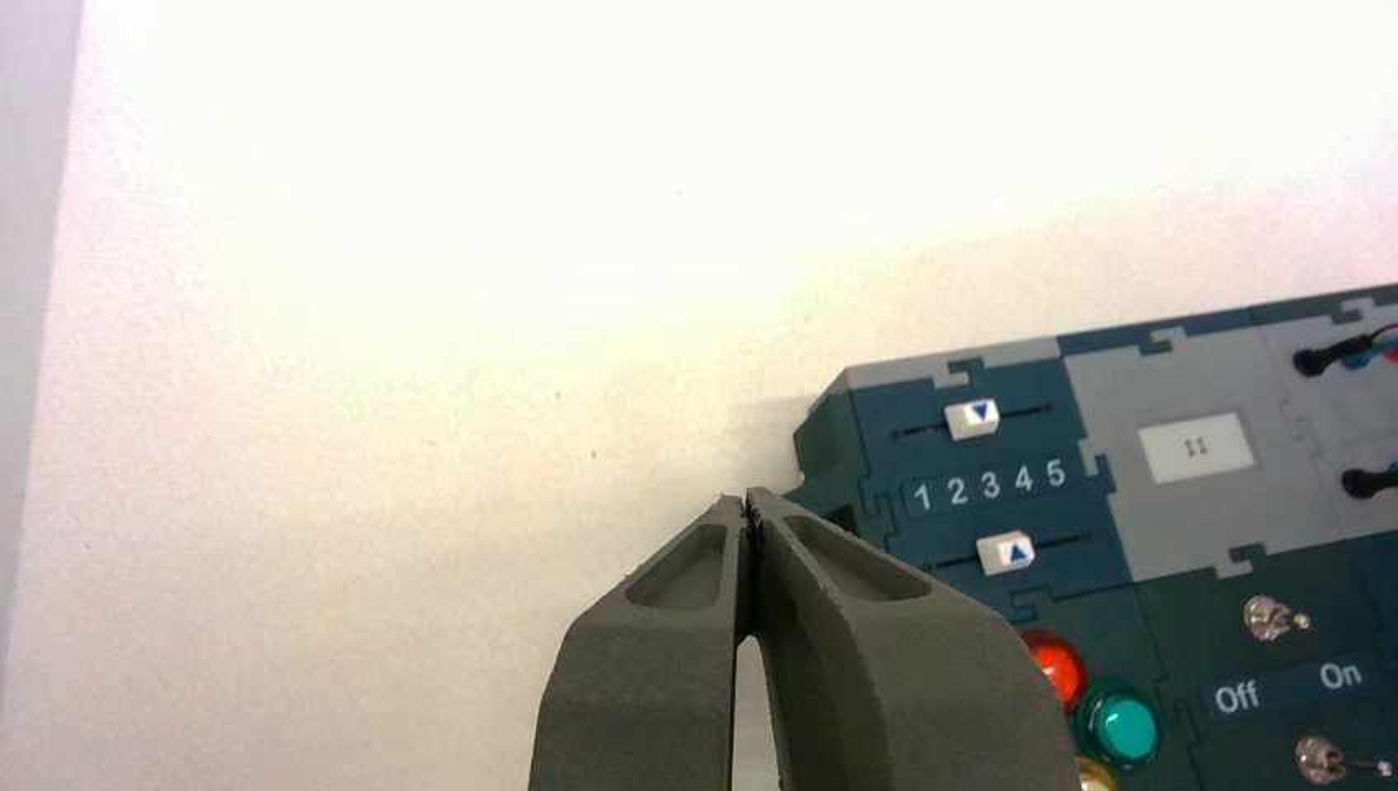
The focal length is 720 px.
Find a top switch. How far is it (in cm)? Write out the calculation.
Position in the image: (973, 419)
Endpoints: (947, 424), (998, 413)
Apparent size = √((998 - 947)² + (424 - 413)²) = 52 px
Physical size ≈ 2.1 cm
Depth = focal length · physical size / apparent size = 720 · 2.1 / 52 = 29.1 cm
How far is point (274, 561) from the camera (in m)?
0.353
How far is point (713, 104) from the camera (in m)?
0.439
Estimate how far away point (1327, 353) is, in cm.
31.9
